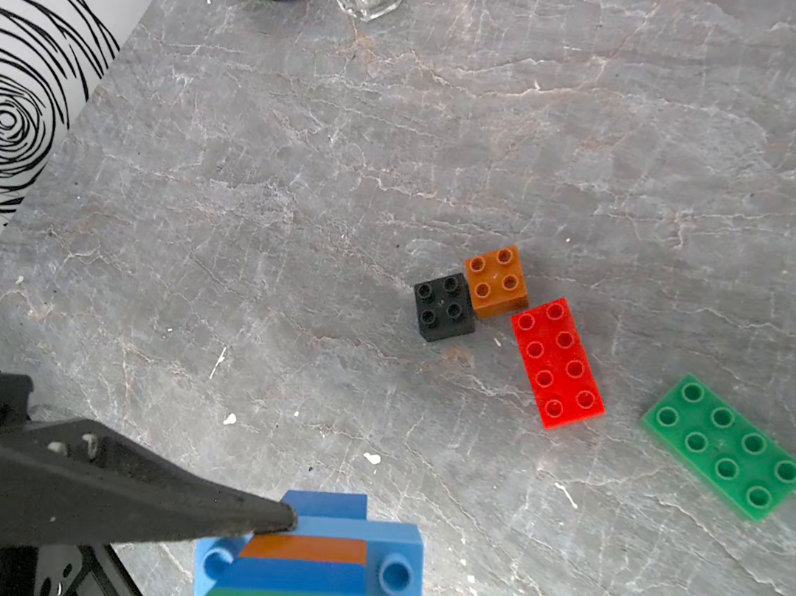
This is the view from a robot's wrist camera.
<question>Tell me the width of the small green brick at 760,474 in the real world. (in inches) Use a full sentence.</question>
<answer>The breadth of the small green brick at 760,474 is about 1.3 inches.</answer>
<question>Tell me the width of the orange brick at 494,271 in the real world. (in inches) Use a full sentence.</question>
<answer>The breadth of the orange brick at 494,271 is about 1.2 inches.</answer>
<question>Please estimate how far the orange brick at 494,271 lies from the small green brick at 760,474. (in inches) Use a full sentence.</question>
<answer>From the orange brick at 494,271 to the small green brick at 760,474 it is 6.3 inches.</answer>
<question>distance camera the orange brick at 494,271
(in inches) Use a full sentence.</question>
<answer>The distance between the lens and the orange brick at 494,271 is 11.7 inches.</answer>
